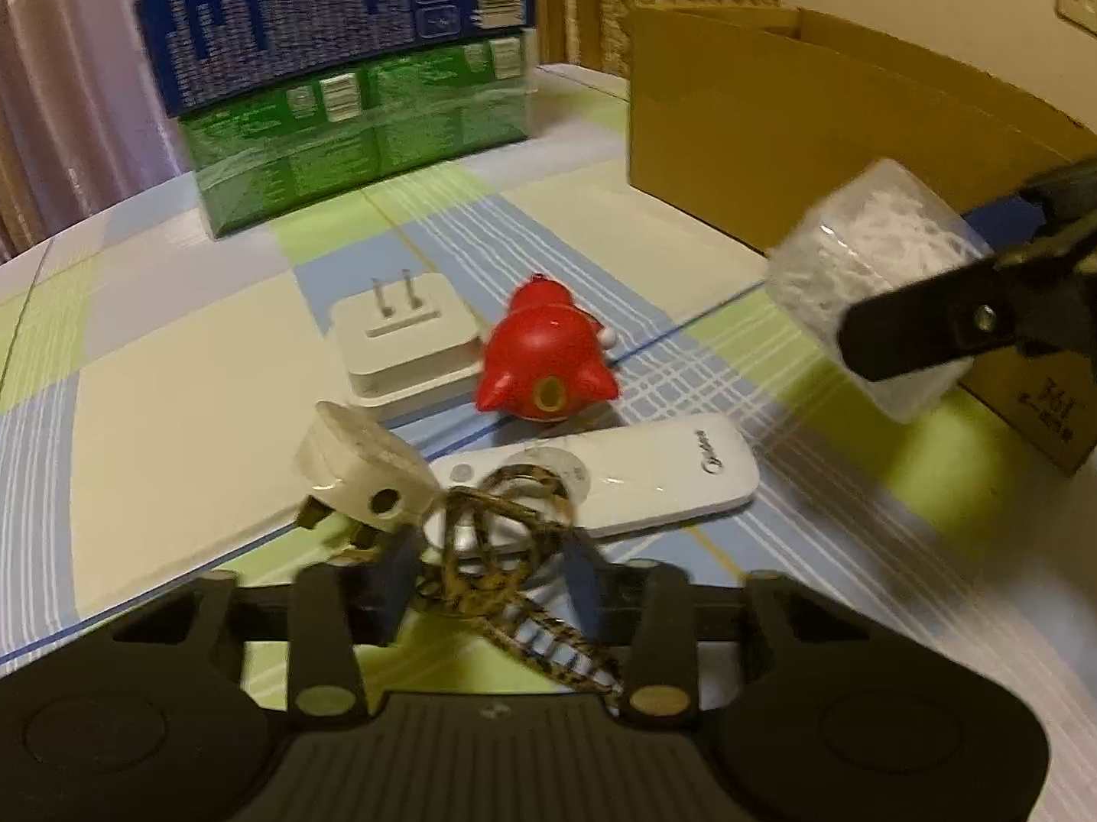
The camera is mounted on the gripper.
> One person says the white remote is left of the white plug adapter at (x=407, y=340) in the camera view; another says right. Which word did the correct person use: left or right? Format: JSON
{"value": "right"}
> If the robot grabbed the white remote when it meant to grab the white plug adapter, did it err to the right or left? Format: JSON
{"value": "right"}
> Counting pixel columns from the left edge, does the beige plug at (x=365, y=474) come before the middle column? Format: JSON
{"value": "yes"}
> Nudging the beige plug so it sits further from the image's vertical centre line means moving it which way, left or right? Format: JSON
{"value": "left"}
